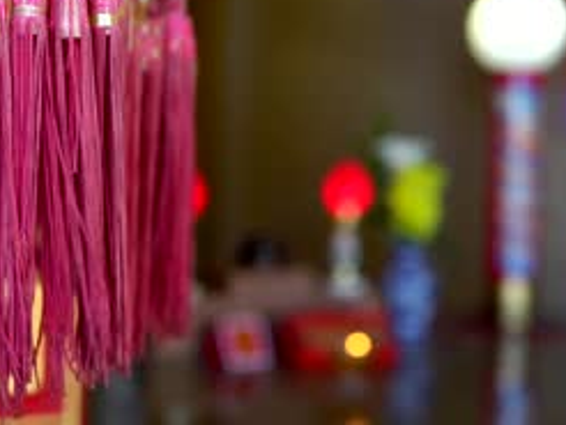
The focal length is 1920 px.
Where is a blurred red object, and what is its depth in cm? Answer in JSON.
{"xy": [337, 338], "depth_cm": 259.4}
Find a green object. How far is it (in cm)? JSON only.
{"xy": [417, 201], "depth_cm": 287.3}
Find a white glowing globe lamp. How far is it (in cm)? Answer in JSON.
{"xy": [518, 26], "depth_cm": 281.8}
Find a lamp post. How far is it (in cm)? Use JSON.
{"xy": [516, 148], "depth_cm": 294.2}
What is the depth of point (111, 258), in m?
1.348
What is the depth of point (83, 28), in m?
1.338
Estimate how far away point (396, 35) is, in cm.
352.5
